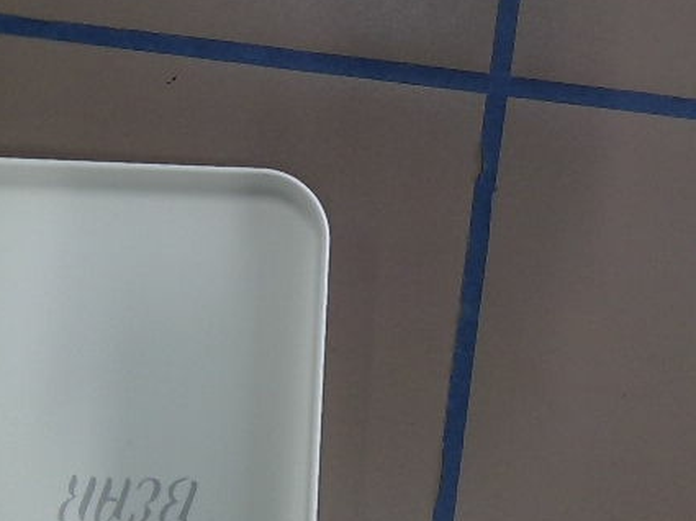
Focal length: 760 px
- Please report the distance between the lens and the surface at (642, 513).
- 35.8 centimetres.
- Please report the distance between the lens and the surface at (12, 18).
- I'd say 38.2 centimetres.
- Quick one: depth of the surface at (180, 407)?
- About 36.5 centimetres.
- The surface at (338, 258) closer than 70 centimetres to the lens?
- Yes.
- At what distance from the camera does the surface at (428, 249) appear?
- Estimated at 36.9 centimetres.
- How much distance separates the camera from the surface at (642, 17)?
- Estimated at 37.6 centimetres.
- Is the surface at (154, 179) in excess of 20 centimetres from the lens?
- Yes.
